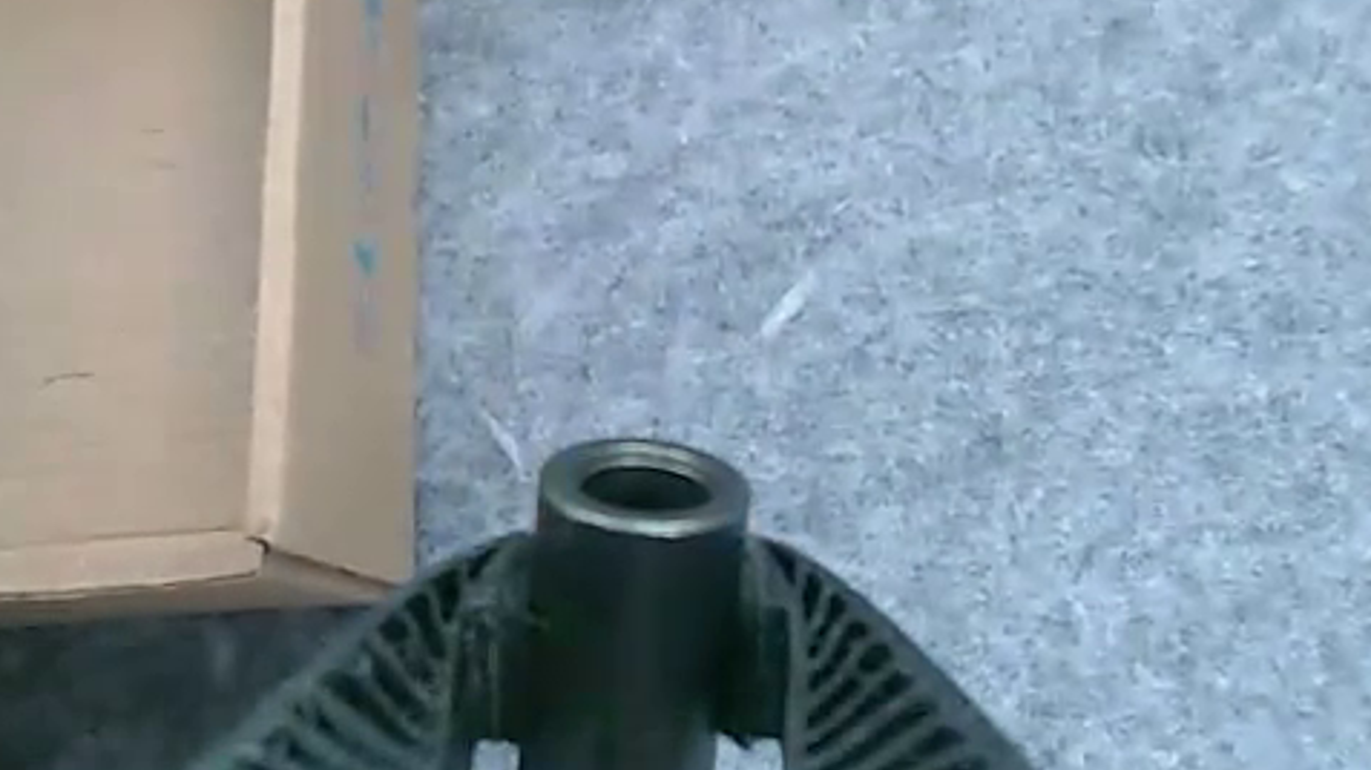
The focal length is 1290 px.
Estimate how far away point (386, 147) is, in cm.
20.7
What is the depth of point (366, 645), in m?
0.105
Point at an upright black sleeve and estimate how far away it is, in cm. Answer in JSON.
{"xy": [628, 642], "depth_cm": 11.3}
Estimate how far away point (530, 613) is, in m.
0.117
